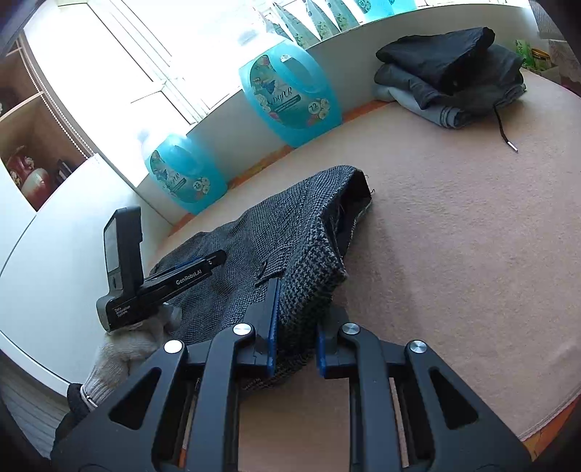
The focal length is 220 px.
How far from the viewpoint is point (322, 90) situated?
1.267ft

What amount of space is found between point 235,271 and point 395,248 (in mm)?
168

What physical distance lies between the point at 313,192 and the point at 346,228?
0.044 metres

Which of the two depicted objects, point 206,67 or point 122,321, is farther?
point 206,67

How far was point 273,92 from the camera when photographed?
382 mm

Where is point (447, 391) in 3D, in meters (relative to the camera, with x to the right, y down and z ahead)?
(0.051, 0.052, 0.045)

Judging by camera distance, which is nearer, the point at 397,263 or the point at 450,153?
the point at 397,263

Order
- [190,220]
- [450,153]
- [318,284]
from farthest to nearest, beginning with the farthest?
[190,220] > [450,153] > [318,284]

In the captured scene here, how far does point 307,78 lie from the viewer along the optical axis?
36.8 centimetres

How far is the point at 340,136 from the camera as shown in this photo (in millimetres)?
387

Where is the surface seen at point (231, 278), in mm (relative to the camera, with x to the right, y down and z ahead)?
(-67, 53, 241)

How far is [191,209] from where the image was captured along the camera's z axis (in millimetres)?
583

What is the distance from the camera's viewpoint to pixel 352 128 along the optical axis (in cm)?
38.4

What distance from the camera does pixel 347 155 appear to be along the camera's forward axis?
0.328 metres

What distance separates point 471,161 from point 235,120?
0.496 meters

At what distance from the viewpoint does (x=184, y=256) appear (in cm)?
36.9

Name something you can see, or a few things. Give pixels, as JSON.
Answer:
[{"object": "pants", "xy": [301, 251]}]

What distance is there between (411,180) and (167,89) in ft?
4.476
